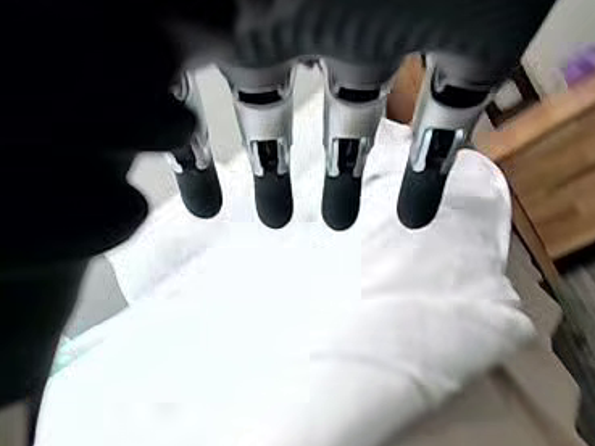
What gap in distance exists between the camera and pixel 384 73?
0.14 metres

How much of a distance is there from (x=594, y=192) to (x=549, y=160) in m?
0.16

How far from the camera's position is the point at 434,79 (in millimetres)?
113

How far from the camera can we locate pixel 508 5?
0.257 ft

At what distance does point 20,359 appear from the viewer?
58 mm

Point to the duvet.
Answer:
[278, 353]

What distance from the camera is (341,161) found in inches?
6.83

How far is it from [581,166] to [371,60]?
1635 mm

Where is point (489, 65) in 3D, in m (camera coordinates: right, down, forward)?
(0.032, -0.026, 0.090)

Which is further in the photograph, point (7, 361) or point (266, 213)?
point (266, 213)

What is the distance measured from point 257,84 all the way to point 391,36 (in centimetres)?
6.2

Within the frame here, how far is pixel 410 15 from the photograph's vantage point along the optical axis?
0.251 ft

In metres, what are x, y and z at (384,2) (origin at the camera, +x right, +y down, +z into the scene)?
(0.012, -0.029, 0.074)

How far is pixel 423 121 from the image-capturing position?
0.443ft

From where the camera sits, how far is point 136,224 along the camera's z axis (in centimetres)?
6.6

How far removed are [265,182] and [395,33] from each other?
10.5 cm
